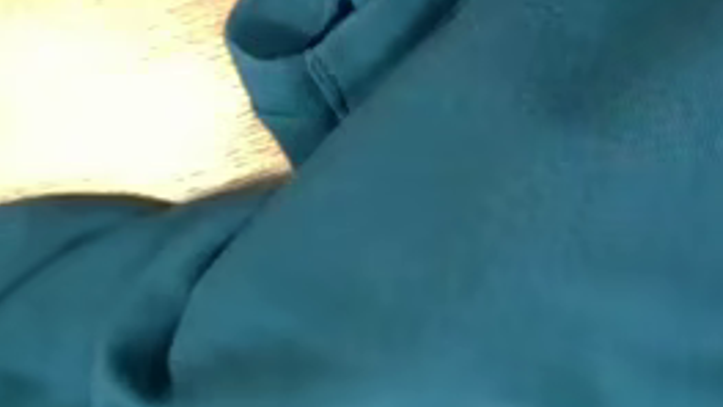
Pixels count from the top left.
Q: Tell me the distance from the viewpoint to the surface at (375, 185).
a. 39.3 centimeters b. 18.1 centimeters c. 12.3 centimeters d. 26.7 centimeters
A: d
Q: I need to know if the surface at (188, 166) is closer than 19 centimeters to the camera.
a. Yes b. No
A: b
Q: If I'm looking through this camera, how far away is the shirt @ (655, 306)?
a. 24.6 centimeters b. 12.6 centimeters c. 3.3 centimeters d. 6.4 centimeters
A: a
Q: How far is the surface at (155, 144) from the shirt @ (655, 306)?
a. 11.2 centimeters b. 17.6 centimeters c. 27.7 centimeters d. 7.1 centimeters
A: b
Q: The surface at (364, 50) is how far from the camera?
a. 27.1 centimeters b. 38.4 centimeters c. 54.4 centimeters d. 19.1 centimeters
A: a
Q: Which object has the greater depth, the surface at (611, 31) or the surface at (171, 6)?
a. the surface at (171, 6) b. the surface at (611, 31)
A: a
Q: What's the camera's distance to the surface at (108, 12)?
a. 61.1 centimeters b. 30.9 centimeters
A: b
